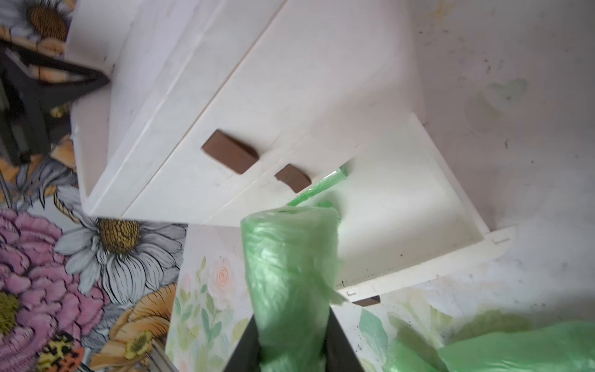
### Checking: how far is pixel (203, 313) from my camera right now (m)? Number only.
0.463

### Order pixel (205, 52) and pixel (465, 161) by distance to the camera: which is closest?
pixel (205, 52)

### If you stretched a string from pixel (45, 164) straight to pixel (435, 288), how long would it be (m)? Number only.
0.691

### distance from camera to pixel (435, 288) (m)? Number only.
0.229

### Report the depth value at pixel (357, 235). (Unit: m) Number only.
0.284

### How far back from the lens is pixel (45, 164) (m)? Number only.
0.412

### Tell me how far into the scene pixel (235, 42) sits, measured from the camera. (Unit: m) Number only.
0.095

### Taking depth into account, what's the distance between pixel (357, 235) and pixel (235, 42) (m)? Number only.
0.251

